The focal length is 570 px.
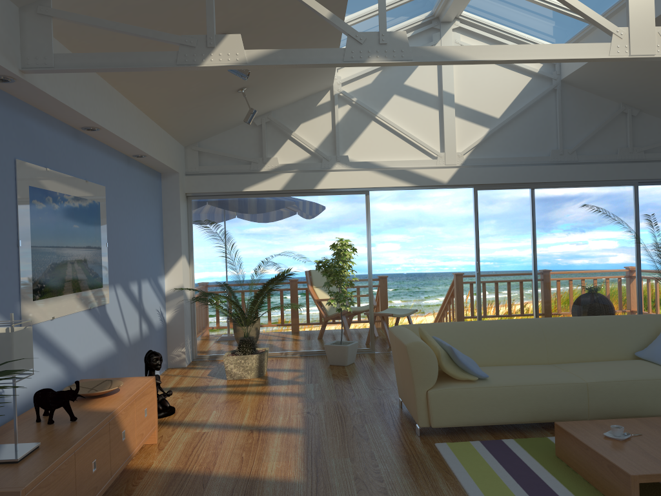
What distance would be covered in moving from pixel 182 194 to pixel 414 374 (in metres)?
3.87

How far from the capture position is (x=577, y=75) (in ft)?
22.2

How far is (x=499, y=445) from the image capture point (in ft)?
11.8

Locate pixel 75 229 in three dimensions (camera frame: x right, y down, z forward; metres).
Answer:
(-1.77, -0.13, 3.96)

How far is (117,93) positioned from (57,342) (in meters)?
1.94

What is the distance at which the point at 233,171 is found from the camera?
269 inches

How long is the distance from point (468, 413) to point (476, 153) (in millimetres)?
4036

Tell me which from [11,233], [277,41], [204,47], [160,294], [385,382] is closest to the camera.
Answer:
[204,47]

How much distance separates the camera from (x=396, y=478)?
125 inches

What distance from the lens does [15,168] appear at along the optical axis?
125 inches

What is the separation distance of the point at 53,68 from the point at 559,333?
395cm

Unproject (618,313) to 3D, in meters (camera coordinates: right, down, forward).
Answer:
(3.57, 0.81, 7.08)

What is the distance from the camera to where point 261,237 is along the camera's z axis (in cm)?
693

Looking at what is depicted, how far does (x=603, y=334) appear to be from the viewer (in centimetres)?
455

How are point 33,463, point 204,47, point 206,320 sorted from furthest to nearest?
point 206,320 > point 204,47 > point 33,463

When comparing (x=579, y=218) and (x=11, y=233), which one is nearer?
(x=11, y=233)

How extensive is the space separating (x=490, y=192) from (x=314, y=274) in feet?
7.81

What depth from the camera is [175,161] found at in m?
6.30

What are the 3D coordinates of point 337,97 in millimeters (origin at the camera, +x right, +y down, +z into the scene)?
(90, -1831, 6953)

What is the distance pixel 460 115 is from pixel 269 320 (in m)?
3.41

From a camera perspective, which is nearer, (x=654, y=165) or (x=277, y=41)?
(x=277, y=41)

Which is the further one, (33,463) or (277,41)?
(277,41)

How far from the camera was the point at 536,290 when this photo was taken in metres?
7.03
